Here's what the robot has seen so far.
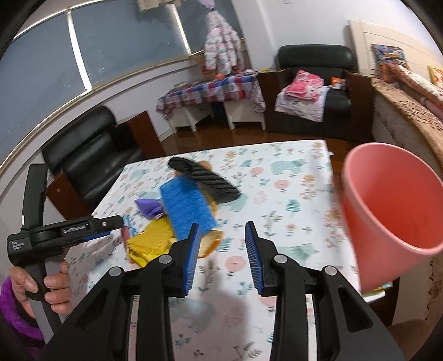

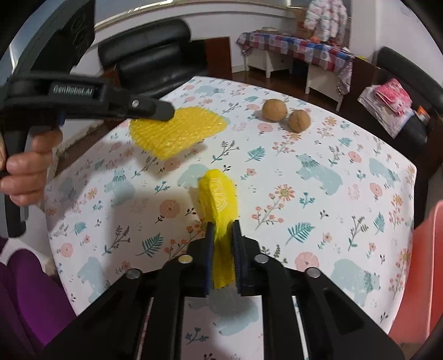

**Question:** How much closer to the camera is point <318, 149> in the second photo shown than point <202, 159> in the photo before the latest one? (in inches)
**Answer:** 6.5 in.

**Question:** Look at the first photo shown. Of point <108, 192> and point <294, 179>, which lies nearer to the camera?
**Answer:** Point <294, 179>.

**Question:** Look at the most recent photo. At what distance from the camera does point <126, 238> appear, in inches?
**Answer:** About 5.8 in.

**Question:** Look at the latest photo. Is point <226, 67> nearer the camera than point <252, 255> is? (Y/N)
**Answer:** N.

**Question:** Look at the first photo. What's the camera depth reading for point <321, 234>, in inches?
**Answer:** About 6.8 in.

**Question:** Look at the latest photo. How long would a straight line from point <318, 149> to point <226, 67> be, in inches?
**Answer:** About 40.7 in.

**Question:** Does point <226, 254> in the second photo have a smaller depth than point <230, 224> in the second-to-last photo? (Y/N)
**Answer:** Y.

